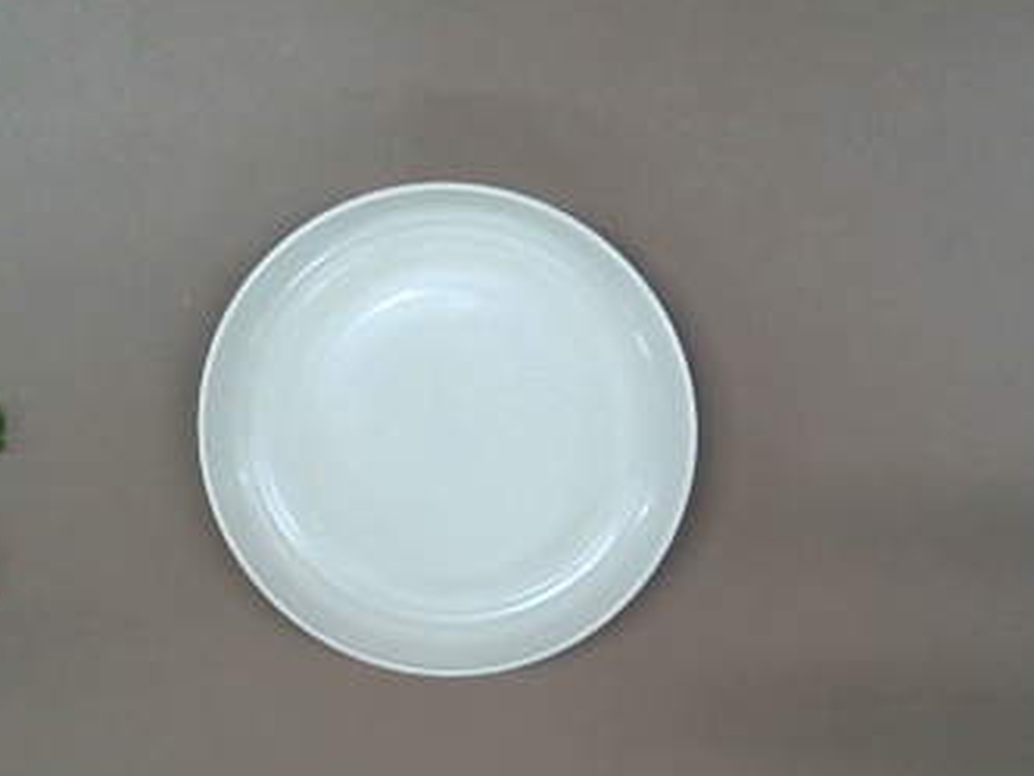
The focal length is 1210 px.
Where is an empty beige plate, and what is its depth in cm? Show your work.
Location: (446, 425)
Opposite edges: (197, 431), (699, 431)
Span in the image = 699 − 197 = 502 px
True span ≈ 20.0 cm
Depth = focal length × true span ÷ span in the image = 1210 × 20.0 ÷ 502 = 48.2 cm
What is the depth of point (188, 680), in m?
0.533
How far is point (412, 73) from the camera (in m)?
0.472
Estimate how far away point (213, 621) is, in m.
0.526
